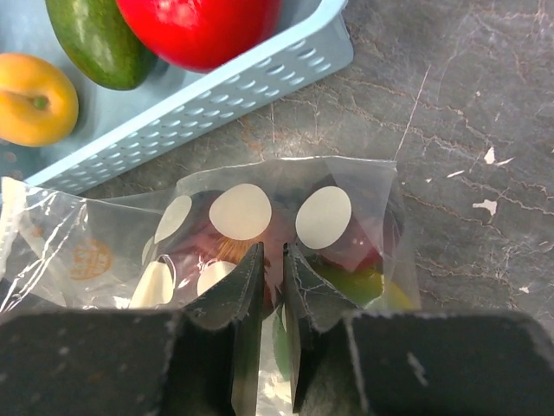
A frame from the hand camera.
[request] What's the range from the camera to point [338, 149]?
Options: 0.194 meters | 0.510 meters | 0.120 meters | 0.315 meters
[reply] 0.194 meters
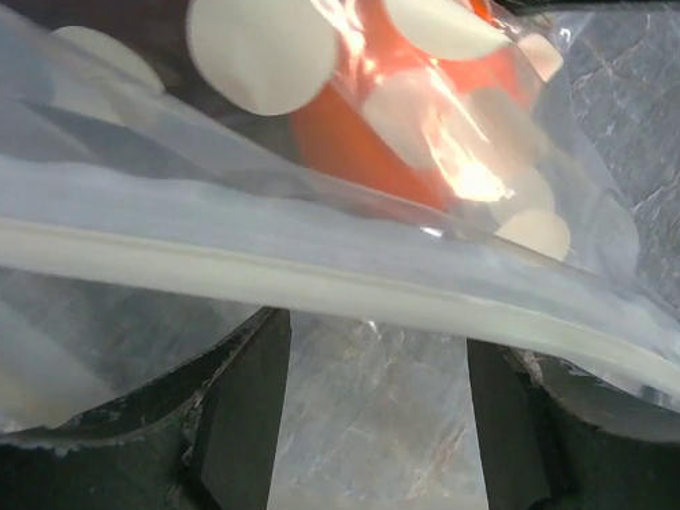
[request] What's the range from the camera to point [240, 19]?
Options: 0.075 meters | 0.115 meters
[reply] 0.115 meters
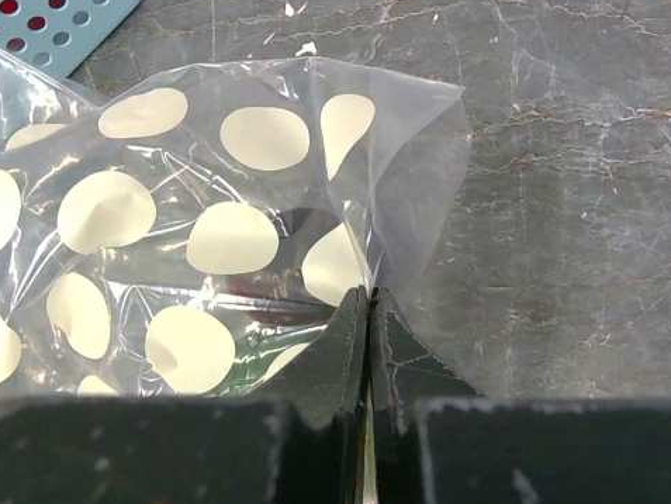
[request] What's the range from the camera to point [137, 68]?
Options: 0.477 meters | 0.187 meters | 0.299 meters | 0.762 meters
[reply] 0.299 meters
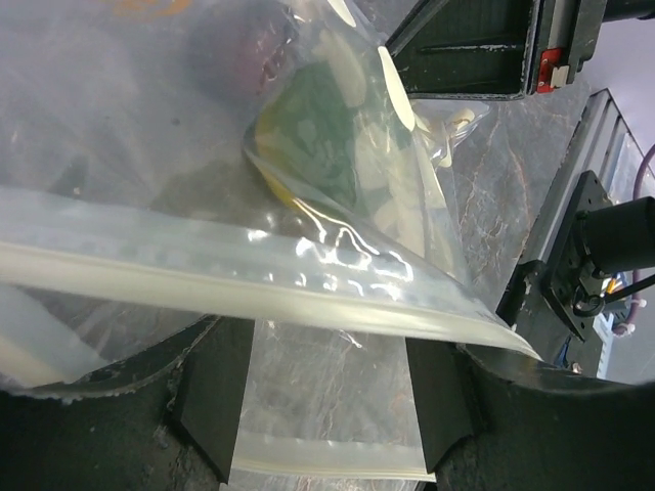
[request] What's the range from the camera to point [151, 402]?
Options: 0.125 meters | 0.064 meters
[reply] 0.064 meters
